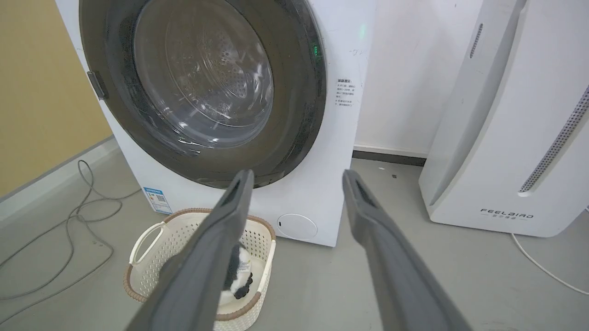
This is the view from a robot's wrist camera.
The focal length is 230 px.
the door at <301, 115> to point <196, 180> dist: 31.8 centimetres
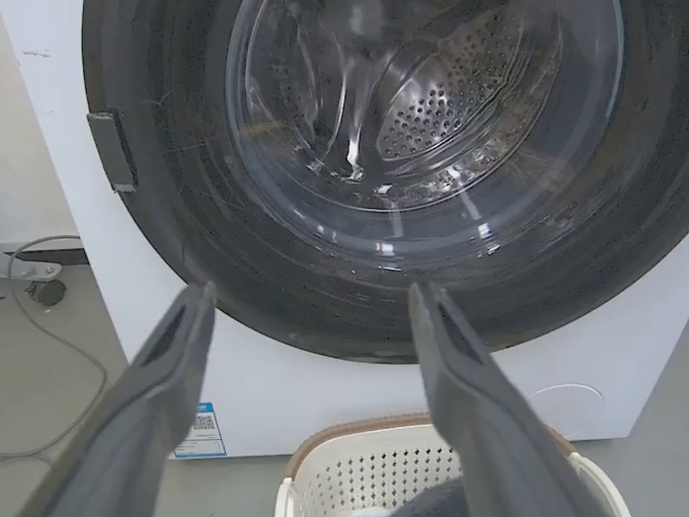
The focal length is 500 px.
point <24, 426> to point <245, 438> dist: 38.7 centimetres
